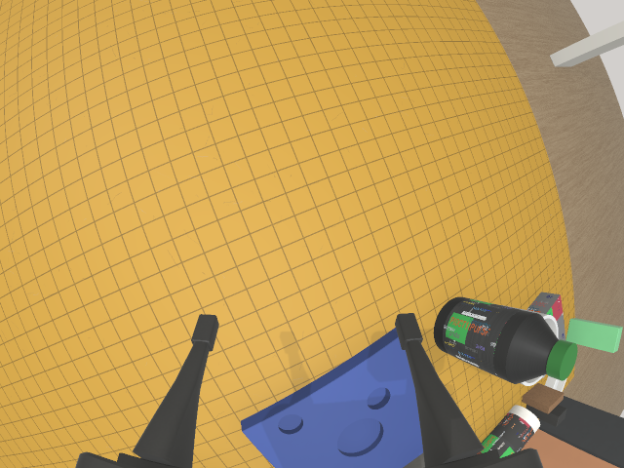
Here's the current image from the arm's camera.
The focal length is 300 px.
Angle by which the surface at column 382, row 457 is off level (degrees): 0
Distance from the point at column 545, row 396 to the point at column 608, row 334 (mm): 143
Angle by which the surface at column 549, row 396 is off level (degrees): 90
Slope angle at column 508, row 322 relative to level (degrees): 89
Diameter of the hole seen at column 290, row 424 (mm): 22
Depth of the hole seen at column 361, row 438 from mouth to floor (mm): 7
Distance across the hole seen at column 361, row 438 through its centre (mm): 48
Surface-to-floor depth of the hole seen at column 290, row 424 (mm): 6
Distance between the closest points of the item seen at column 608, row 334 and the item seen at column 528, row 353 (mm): 266
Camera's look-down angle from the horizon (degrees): 74
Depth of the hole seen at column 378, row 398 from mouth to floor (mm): 9
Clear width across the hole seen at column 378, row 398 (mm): 24
